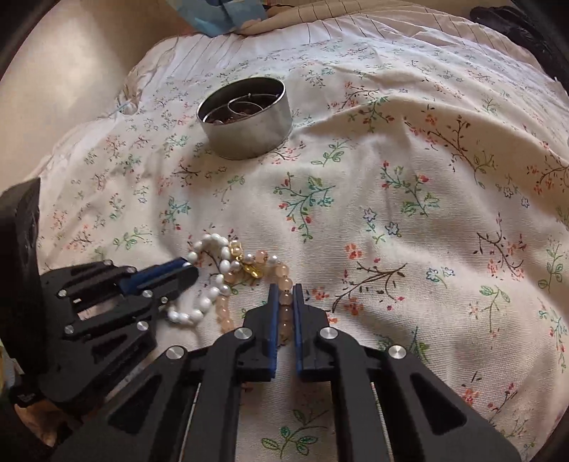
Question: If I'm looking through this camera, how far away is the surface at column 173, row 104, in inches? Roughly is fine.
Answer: 14

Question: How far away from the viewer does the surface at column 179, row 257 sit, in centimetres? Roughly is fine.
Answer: 17

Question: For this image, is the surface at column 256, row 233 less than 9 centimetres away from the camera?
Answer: nope

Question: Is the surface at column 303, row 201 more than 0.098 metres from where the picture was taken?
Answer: yep

